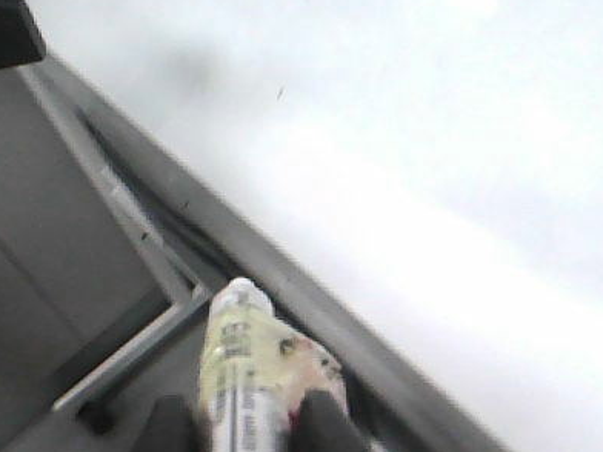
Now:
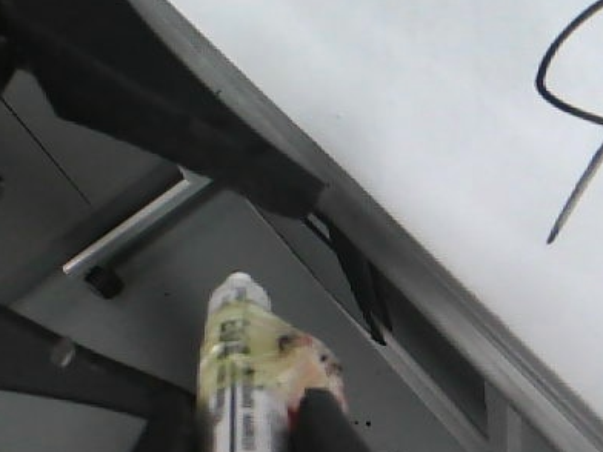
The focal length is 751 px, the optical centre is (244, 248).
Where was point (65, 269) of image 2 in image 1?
[55, 408]
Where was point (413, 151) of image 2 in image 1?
[351, 247]
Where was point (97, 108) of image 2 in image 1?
moved
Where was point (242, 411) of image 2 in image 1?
moved
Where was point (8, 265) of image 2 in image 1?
out of view
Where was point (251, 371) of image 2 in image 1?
moved
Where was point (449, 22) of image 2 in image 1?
[370, 131]
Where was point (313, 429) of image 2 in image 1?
on the gripper
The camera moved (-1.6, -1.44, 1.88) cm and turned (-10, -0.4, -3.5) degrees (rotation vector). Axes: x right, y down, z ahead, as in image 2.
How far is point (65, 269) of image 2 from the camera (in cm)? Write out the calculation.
In image 1: (55, 408)
Lens distortion: small
With the camera's turn undone = (55, 408) rotated by (10, 0.4, 3.5) degrees = (59, 263)
Shift in x = 59 − 65 = -6 px, too small to triangulate
Estimated depth ≈ 147.5 cm
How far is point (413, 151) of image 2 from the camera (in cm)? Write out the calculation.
In image 1: (351, 247)
Lens distortion: small
With the camera's turn undone = (351, 247) rotated by (10, 0.4, 3.5) degrees = (362, 121)
Shift in x = 362 − 413 = -51 px
Pixels from centre = 362 − 244 = 118 px
Depth = (focal length × move right − pixels from centre × move ahead) ÷ shift = (751 × (-1.6) − 118 × 1.88) ÷ (-51) = (-1201.6 − 221.84) ÷ (-51) = -1423.44 ÷ (-51) = 27.9 cm
